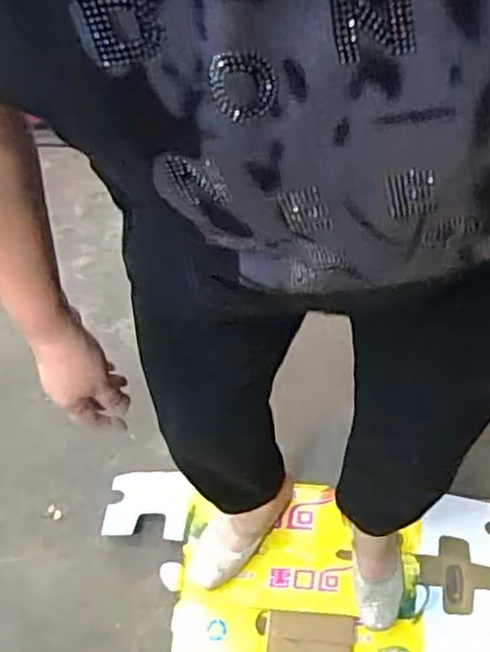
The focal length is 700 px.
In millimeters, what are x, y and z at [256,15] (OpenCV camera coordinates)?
(5, -102, 247)

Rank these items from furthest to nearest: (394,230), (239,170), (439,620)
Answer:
(439,620) → (394,230) → (239,170)

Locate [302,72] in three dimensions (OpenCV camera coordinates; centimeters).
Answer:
(2.1, -8.9, 26.1)

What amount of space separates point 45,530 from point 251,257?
3.555 feet

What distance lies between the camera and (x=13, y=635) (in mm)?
1243

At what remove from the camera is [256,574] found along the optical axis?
3.953 feet

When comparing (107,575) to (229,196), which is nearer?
(229,196)

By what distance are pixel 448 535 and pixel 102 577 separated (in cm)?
64.3

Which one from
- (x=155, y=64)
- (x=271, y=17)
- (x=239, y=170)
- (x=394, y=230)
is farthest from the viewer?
(x=394, y=230)

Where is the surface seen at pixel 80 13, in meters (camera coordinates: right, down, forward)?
(-0.056, -0.107, 0.263)

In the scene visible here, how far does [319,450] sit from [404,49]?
3.537 feet

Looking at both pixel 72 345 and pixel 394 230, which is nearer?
pixel 394 230

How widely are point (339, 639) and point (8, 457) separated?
0.733 m

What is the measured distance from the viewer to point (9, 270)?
53.8 centimetres

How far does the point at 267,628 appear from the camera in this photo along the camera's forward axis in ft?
3.817

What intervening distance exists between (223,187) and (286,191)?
0.089 feet

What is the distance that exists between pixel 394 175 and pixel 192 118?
3.32 inches

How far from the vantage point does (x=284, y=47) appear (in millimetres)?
255

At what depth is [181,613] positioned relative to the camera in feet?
3.851

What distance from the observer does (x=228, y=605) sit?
3.879 feet

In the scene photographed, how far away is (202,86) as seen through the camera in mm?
273

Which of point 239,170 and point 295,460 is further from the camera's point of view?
point 295,460

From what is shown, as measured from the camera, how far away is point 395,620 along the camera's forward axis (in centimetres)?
113.8
